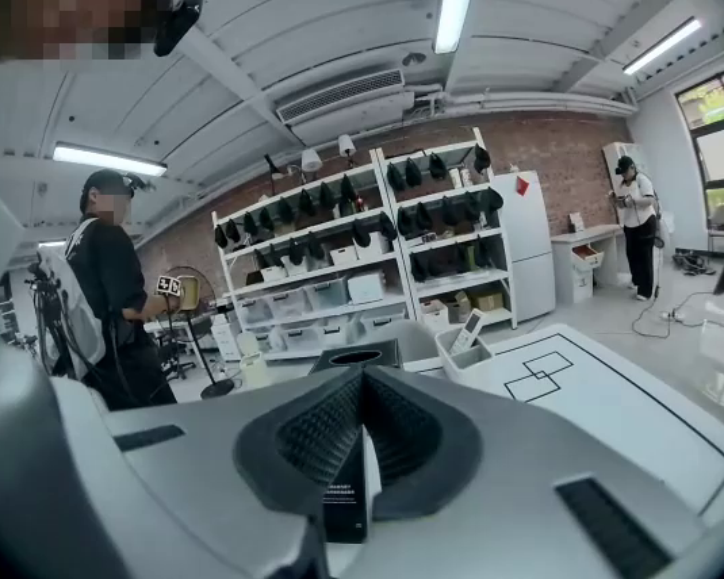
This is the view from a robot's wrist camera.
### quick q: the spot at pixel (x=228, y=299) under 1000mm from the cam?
no

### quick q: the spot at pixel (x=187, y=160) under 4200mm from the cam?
yes

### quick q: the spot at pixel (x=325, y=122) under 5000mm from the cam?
yes

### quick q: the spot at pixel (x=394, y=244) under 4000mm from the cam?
yes

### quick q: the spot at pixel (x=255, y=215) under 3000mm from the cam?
yes

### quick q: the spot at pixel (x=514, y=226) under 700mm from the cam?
no

